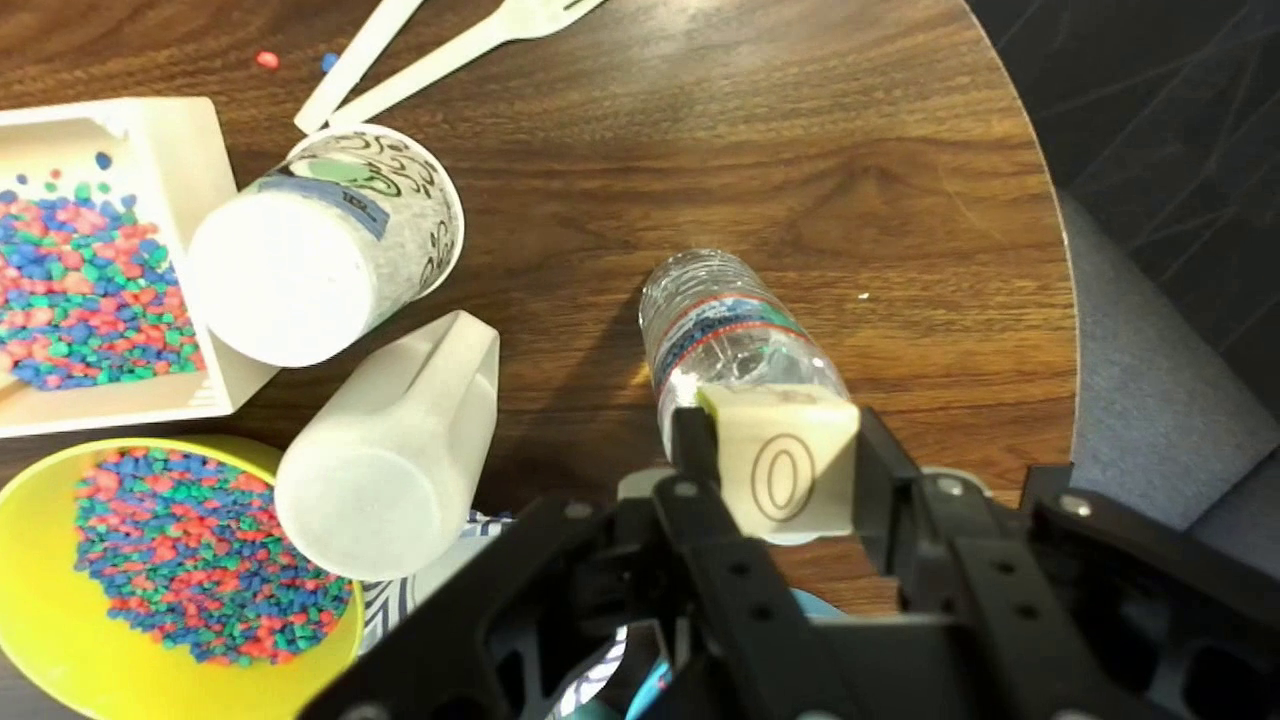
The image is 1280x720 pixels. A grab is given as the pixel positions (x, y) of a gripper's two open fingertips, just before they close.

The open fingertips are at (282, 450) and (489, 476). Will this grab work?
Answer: Yes

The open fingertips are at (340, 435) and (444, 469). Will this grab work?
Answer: No

